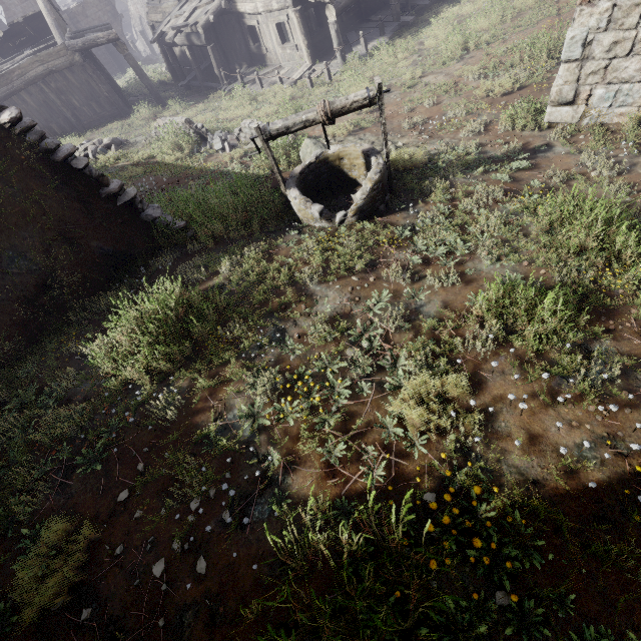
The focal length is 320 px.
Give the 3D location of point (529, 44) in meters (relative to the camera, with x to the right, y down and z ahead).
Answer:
(6.20, -8.19, 9.52)

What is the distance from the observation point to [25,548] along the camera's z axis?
9.98 ft

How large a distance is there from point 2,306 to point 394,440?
237 inches

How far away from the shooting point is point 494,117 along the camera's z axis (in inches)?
320

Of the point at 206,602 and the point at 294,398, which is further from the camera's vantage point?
the point at 294,398

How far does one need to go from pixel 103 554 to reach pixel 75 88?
892 inches

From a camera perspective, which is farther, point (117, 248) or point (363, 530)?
point (117, 248)

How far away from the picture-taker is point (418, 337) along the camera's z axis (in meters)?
4.01

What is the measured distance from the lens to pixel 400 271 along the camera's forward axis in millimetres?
4797

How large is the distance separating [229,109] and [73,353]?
47.2ft

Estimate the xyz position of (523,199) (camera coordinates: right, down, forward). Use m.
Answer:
(3.43, -2.04, 5.41)

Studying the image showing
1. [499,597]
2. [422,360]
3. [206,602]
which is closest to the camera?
[499,597]

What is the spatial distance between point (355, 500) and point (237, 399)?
1.82 metres

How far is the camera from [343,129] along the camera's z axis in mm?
9820

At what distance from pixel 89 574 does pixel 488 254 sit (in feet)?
19.3

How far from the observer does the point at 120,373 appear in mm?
4000

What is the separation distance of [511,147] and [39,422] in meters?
9.45

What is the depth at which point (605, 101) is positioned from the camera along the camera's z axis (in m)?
6.33

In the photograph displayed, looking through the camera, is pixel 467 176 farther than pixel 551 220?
Yes

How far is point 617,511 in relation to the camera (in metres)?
2.35

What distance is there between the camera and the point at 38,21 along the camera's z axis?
19.7 m

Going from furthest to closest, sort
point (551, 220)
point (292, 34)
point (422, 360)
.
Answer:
point (292, 34) > point (551, 220) > point (422, 360)

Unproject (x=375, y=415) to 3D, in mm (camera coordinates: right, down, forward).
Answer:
(589, 1021, 3457)
